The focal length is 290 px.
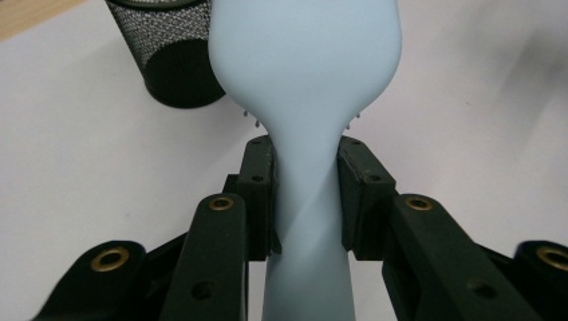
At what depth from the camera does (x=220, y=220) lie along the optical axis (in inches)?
2.64

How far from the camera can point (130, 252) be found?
61 millimetres

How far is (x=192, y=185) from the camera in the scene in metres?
0.221

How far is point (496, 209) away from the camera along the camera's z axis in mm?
228

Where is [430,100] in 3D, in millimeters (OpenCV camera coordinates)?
(141, -58, 278)

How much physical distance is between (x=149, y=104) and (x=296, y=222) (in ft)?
0.695

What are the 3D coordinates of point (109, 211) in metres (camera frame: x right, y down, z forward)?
(-0.125, 0.037, 0.207)

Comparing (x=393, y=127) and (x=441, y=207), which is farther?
(x=393, y=127)

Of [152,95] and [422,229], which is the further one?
[152,95]

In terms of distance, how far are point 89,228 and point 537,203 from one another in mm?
343

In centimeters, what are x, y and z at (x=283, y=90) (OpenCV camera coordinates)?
(0.0, -2.3, 9.3)

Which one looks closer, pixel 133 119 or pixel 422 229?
pixel 422 229

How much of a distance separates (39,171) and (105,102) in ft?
0.243

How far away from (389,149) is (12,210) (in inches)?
11.30

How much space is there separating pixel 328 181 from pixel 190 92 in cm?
18.1

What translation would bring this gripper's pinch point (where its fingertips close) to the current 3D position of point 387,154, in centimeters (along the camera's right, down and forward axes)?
(7.8, -0.7, 13.4)

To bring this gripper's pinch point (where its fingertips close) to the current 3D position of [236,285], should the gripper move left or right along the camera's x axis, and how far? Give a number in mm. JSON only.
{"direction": "left", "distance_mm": 18}

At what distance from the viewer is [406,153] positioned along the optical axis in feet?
0.813

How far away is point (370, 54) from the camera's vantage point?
0.092 metres

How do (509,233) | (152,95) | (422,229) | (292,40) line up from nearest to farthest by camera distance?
(422,229)
(292,40)
(509,233)
(152,95)

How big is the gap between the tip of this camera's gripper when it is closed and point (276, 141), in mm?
20

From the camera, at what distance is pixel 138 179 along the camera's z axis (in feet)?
0.721

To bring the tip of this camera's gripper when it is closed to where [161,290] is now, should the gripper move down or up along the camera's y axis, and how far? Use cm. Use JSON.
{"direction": "down", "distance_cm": 2.7}

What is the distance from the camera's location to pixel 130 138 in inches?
9.30

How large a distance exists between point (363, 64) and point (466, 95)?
24.9cm

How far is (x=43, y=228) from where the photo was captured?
0.650 ft

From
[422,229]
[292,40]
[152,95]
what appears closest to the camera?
[422,229]
